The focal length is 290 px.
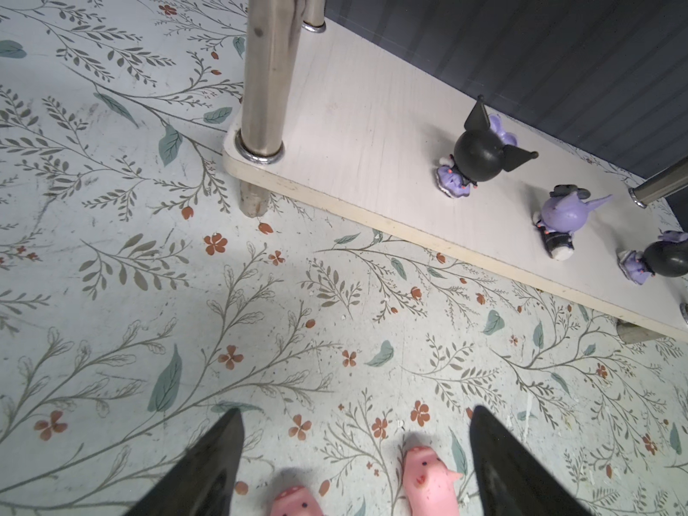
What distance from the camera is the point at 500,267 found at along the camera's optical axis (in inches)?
9.14

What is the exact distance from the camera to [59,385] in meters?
0.162

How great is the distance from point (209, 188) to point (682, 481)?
1.742 feet

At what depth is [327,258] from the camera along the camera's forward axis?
0.250 metres

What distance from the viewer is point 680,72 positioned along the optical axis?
17.35 inches

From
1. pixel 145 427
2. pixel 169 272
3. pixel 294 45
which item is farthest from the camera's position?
pixel 169 272

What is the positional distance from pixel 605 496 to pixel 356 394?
0.813 feet

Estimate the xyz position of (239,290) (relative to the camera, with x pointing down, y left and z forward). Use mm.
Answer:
(22, 75, 214)

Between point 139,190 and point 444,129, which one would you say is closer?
point 139,190

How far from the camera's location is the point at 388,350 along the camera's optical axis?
0.234 m

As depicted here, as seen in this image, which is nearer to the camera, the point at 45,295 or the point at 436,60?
the point at 45,295

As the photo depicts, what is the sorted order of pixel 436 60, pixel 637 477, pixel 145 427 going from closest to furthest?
pixel 145 427 → pixel 637 477 → pixel 436 60

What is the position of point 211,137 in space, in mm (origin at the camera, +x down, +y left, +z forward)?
(-99, 115, 260)

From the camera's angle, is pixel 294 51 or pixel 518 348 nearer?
pixel 294 51

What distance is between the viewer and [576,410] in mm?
274

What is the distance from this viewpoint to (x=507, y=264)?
22.8 cm

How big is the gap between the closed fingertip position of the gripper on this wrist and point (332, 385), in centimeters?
12.0

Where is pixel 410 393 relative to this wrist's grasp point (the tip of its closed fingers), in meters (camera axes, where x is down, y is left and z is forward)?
(0.049, -0.049, 0.131)

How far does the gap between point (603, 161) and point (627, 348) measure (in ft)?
1.378

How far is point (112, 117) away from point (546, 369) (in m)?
0.440

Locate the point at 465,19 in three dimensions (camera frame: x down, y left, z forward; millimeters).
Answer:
(-319, -174, 406)

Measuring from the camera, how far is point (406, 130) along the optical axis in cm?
25.4

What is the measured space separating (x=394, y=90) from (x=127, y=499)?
33.0 cm

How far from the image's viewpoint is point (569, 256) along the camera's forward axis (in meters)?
0.246

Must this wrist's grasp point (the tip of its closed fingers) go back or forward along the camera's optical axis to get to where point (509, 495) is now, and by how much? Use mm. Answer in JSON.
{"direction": "back", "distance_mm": 24}

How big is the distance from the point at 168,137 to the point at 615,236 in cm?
45.7

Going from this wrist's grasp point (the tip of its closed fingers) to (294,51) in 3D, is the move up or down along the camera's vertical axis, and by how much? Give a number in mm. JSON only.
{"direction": "up", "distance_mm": 144}
